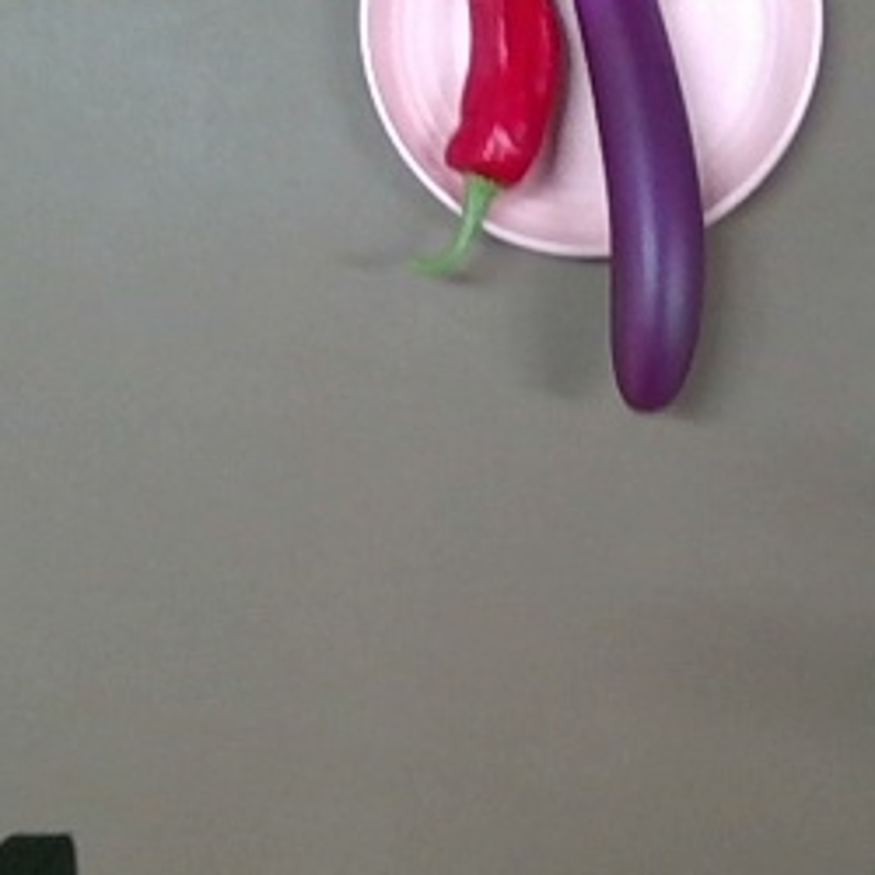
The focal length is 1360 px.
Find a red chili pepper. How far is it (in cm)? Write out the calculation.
Location: (509, 99)
Edges: (471, 73), (561, 87)
Apparent size = √((561 − 471)² + (87 − 73)²) = 91 px
Actual size ≈ 3.8 cm
Depth = focal length × actual size / apparent size = 1360 × 3.8 / 91 = 56.8 cm
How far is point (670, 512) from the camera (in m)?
0.631
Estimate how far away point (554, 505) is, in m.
0.632
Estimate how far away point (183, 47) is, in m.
0.611
